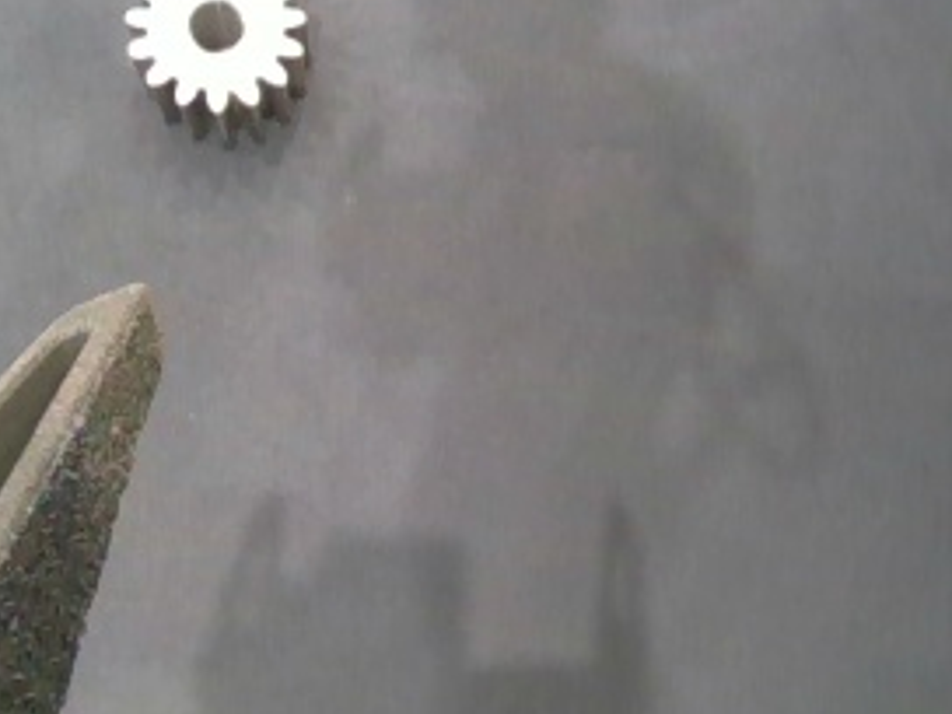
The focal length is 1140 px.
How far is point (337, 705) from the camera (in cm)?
33.5
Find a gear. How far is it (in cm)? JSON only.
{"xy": [222, 57], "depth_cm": 32.3}
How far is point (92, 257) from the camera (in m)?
0.34
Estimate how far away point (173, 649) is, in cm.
33.1
